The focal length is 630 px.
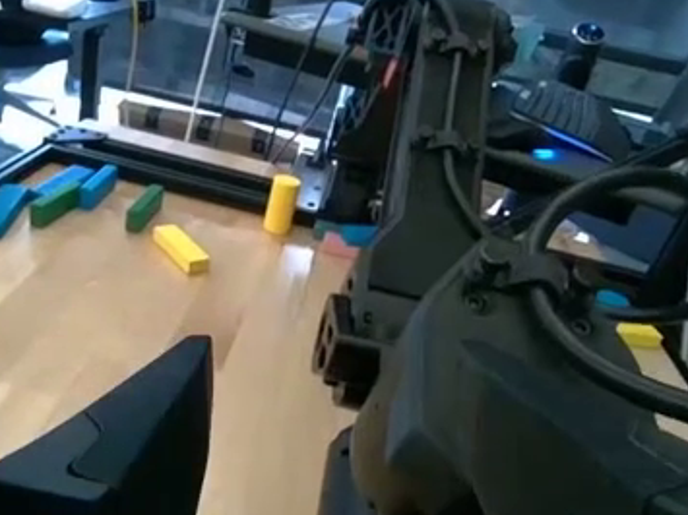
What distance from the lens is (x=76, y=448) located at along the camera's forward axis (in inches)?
2.47

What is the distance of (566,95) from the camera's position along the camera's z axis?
1.244 metres

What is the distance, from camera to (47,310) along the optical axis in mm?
469

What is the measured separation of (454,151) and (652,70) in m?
3.340

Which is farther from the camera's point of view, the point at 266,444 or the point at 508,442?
the point at 266,444

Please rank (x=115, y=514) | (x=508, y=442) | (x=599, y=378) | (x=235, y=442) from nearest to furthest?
(x=115, y=514), (x=508, y=442), (x=599, y=378), (x=235, y=442)

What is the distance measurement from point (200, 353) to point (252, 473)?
0.320 metres

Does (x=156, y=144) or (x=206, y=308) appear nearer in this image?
(x=206, y=308)

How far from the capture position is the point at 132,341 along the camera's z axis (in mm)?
465

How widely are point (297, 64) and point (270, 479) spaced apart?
81.0 centimetres

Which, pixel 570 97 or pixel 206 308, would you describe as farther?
pixel 570 97

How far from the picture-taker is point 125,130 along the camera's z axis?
0.812 m

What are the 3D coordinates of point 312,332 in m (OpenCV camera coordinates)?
(-0.029, 0.064, 0.541)

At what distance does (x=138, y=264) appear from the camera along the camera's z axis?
56.3cm

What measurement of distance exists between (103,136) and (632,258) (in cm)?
69.9

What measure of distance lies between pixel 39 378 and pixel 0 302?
9.7 centimetres

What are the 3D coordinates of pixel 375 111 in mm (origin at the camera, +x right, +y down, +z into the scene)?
(26, -133, 579)

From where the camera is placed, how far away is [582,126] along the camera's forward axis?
3.553 ft

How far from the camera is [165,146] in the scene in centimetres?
79.6

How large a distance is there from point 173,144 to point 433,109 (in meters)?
0.585

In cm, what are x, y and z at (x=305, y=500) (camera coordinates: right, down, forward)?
(-2.5, 14.9, 38.2)

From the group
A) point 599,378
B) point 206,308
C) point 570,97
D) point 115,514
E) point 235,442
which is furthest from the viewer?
point 570,97

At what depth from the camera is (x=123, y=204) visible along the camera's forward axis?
65.6 centimetres
